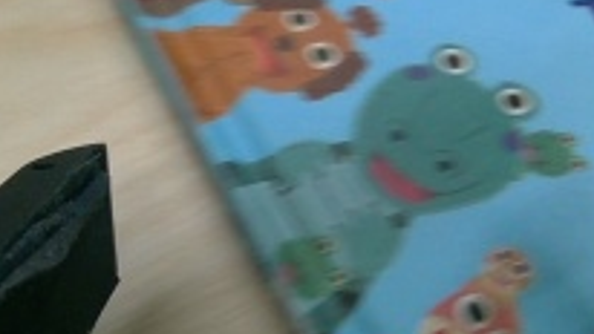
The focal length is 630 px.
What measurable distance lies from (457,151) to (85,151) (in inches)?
2.31

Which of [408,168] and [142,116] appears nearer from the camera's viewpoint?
[408,168]

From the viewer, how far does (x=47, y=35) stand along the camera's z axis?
137 millimetres

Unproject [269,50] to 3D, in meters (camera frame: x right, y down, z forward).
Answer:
(-0.005, -0.024, 0.126)

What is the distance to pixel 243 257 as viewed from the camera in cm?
11.7

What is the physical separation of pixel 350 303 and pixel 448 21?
69 mm

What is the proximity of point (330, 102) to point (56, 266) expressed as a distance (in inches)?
2.19

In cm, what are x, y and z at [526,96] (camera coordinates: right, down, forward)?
(4.2, -1.3, 11.2)

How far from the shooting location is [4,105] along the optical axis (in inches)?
5.06

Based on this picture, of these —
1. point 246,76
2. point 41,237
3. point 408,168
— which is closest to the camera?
point 41,237

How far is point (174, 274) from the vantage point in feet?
0.377

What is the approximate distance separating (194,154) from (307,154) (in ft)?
0.107

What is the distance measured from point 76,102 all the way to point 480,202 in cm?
8.3

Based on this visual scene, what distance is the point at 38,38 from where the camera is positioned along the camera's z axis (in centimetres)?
13.6

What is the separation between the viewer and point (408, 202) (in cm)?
9.9

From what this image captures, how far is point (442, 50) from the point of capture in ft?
0.406

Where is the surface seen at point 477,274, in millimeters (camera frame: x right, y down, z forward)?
(27, 16, 95)

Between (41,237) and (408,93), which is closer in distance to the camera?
(41,237)

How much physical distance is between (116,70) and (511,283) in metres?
0.090

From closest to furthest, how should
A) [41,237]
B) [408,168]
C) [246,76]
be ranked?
[41,237]
[408,168]
[246,76]

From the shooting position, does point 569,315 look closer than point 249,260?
Yes

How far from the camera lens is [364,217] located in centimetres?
9.8

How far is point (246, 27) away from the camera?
0.421 ft
